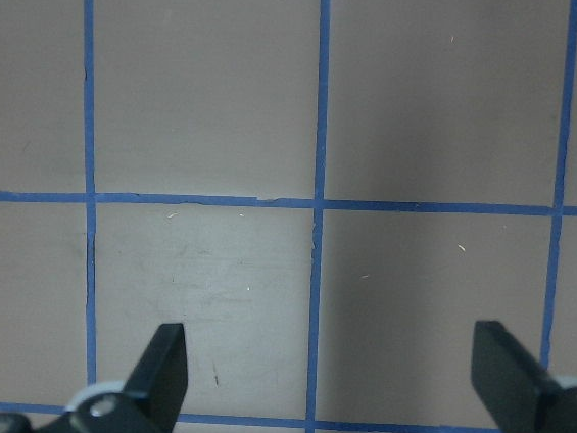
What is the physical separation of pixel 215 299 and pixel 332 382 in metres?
0.153

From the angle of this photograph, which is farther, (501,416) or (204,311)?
(204,311)

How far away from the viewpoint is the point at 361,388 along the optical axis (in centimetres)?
51.0

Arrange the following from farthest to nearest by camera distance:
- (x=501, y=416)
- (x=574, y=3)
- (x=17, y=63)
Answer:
(x=17, y=63) → (x=574, y=3) → (x=501, y=416)

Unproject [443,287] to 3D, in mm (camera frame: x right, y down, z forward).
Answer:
(161, 74, 493)

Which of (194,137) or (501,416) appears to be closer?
(501,416)

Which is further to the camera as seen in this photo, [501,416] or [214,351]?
[214,351]

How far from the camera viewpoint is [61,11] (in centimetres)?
48.7

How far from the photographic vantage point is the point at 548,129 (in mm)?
471

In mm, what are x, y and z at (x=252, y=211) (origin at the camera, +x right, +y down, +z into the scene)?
(-37, -5, 497)

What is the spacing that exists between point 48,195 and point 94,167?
59 mm

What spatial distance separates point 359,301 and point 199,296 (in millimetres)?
170

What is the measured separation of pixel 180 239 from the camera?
1.657ft

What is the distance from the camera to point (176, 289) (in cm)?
51.1

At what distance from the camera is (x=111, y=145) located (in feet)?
1.637

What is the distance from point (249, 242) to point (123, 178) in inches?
5.85

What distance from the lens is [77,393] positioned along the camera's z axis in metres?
0.528

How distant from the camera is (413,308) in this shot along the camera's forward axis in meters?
0.497

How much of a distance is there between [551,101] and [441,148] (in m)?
0.116

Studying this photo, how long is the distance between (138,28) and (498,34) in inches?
14.14

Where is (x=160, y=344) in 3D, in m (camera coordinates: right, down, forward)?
(-0.034, 0.034, 0.128)

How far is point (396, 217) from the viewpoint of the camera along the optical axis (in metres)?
0.489

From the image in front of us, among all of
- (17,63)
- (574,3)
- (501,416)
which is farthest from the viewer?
(17,63)
